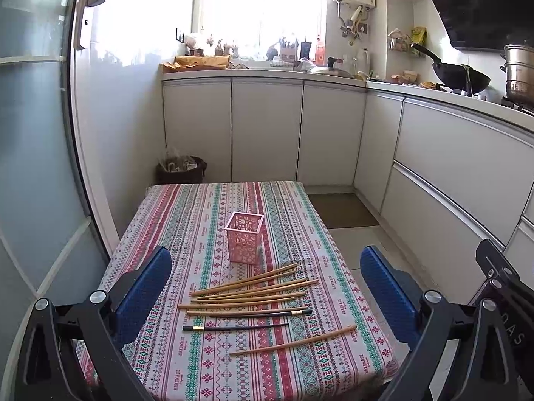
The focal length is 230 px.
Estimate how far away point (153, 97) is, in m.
1.043
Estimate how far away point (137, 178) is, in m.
0.919
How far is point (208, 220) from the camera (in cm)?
69.4
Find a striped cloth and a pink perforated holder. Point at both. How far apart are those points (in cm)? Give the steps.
Striped cloth: at (199, 224), depth ≈ 67.4 cm
Pink perforated holder: at (245, 242), depth ≈ 51.5 cm
Difference across the image ≈ 15.3 cm
Depth difference = 67.4 - 51.5 = 15.9 cm
Distance = √(difference across the image² + depth difference²) = √(15.3² + 15.9²) = 22.1 cm
